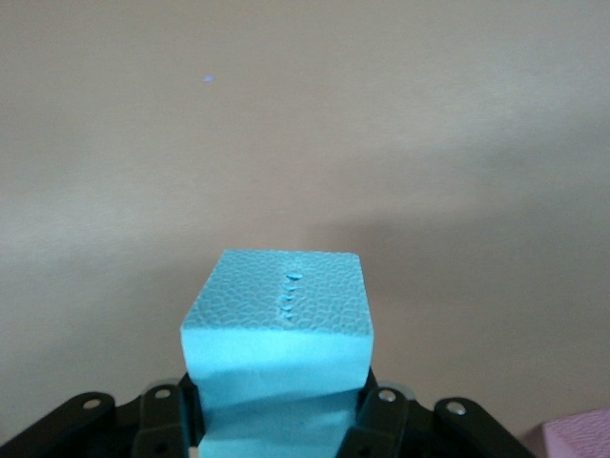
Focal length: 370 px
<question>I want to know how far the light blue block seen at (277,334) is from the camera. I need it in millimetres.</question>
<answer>about 110 millimetres</answer>
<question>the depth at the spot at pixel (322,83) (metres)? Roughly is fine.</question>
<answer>about 0.26 metres</answer>
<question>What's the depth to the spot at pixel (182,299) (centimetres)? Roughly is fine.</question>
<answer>about 27 centimetres</answer>
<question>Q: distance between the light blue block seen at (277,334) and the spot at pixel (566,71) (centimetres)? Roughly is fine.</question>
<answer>about 29 centimetres</answer>
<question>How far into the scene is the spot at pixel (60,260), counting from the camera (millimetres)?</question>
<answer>about 267 millimetres</answer>
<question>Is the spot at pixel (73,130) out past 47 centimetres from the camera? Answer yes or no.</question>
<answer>no</answer>
